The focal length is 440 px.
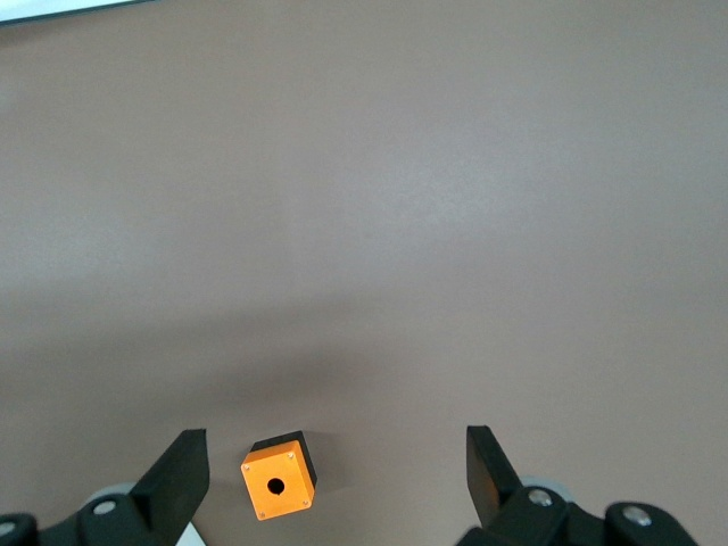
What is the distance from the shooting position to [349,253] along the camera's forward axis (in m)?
0.590

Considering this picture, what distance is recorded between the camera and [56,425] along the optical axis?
24.29 inches

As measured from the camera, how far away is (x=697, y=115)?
565mm

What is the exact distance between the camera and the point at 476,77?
567 millimetres

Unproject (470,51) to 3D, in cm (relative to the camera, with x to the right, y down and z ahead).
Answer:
(13.4, -28.8, 56.4)

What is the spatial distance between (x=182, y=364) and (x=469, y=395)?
0.398 metres

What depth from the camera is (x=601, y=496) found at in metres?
0.611

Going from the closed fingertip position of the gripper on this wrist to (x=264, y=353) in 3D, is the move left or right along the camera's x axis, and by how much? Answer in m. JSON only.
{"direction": "left", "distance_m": 0.130}

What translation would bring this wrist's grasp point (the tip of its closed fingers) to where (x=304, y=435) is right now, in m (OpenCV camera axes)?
(-0.077, 0.164, 0.450)

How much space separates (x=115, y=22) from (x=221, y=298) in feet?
1.268

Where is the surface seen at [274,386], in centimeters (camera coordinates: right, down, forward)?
(-12.7, 15.4, 60.7)

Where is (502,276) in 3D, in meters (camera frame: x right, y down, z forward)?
(0.181, 0.003, 0.589)

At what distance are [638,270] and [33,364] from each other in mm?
840

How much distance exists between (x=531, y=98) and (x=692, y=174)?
0.767ft

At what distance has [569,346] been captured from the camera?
59.5cm

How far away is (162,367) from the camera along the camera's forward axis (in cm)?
60.8

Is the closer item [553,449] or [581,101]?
[581,101]

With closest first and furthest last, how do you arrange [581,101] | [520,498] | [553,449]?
[520,498] → [581,101] → [553,449]

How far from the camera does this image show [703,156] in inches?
22.40

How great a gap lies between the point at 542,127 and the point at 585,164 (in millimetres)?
74

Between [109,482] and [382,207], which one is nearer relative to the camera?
[382,207]

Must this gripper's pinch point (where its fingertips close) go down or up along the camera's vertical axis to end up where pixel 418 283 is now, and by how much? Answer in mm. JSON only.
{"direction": "up", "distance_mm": 48}

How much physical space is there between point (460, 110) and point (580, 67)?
16.4 cm

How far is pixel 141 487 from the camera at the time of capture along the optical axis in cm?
11.5

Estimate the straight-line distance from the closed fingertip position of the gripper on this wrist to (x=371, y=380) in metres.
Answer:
0.449

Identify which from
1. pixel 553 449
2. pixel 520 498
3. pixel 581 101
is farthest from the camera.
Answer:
pixel 553 449

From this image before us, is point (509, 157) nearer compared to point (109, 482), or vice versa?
point (509, 157)
